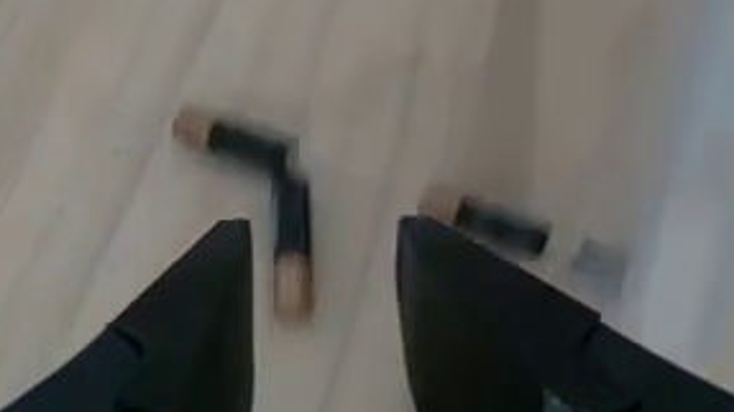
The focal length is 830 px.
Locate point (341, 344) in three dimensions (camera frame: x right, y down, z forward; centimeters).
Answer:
(-1.0, 4.5, 28.3)

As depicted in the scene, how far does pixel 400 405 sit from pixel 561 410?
21.2 cm

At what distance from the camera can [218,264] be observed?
0.289 ft

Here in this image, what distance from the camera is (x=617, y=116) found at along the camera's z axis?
12.30 inches

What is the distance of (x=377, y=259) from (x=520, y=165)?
62 millimetres

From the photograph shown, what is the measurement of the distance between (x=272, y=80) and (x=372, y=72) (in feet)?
0.132

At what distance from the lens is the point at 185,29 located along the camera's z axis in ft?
1.139

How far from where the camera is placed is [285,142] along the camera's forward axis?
0.307 m

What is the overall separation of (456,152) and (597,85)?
0.190 ft

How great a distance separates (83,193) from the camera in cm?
31.6

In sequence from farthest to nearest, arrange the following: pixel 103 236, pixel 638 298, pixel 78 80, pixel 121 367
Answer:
pixel 78 80 → pixel 103 236 → pixel 638 298 → pixel 121 367

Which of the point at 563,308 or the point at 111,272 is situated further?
the point at 111,272

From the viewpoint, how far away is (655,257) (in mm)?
289

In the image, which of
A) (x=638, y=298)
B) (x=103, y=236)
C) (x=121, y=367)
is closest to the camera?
(x=121, y=367)

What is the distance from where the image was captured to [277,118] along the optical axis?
0.324m

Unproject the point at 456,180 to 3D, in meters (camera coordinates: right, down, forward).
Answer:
(0.031, -0.010, 0.307)

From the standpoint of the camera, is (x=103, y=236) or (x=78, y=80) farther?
(x=78, y=80)

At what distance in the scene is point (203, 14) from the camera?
1.148ft

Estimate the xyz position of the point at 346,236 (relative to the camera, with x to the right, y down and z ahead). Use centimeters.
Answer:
(-0.8, 1.0, 30.0)

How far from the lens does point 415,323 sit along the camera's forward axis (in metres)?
0.100

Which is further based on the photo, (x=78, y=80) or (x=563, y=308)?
(x=78, y=80)

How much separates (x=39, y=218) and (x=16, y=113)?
0.054 m

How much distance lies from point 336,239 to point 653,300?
104 mm
